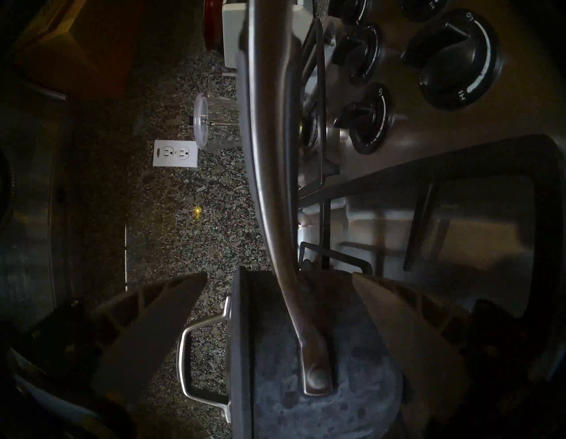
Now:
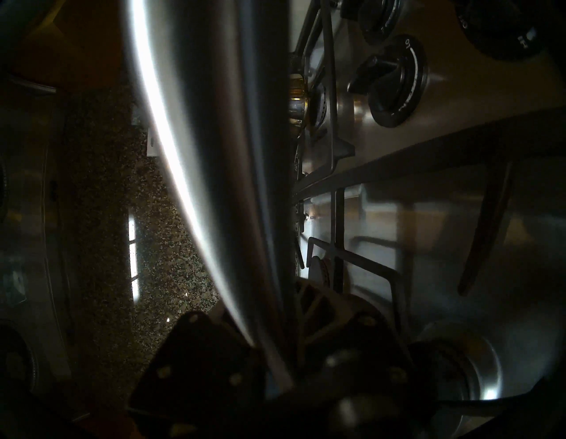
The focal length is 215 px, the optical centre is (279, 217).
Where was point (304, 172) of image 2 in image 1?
[299, 185]
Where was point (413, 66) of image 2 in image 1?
[382, 110]
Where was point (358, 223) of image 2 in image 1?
[343, 230]
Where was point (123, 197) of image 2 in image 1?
[129, 203]
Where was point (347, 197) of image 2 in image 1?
[333, 207]
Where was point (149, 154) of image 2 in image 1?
[155, 164]
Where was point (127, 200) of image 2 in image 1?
[133, 206]
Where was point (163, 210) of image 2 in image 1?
[166, 216]
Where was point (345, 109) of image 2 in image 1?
[332, 132]
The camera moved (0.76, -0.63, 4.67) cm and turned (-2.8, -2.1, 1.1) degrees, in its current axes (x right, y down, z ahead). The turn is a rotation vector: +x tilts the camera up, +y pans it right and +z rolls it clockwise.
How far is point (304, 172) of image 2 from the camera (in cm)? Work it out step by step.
Same point in image 1: (299, 185)
Lens distortion: small
Without the rotation = (299, 185) rotated by (2.8, 2.1, -1.1) degrees = (306, 174)
Shift in x = 306 - 304 = 2 px, too small to triangulate
Depth by eye ≈ 36.3 cm
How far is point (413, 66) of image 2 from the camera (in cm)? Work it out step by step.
Same point in image 1: (382, 110)
Lens distortion: too large to triangulate
Depth by eye ≈ 11.8 cm
